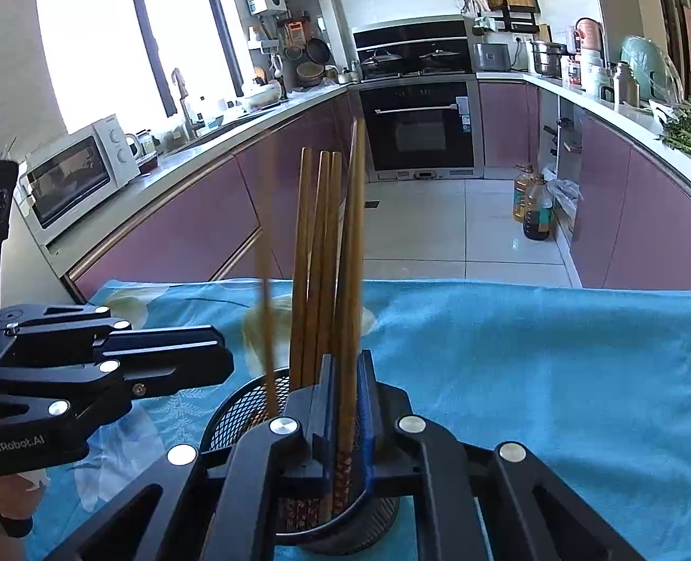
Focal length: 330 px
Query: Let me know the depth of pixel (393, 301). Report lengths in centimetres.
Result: 30.1 centimetres
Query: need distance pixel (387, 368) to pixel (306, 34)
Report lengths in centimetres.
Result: 284.5 centimetres
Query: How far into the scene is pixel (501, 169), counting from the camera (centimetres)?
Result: 204.9 centimetres
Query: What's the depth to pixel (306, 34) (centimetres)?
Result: 212.7 centimetres
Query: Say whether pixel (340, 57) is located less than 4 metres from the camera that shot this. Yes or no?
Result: yes
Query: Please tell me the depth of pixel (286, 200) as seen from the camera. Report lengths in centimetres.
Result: 141.0 centimetres
